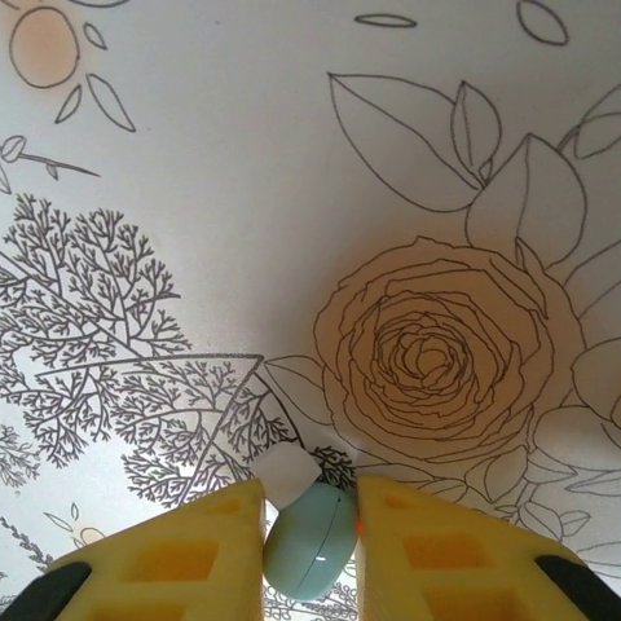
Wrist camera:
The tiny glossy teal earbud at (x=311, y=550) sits 8 centimetres from the camera.
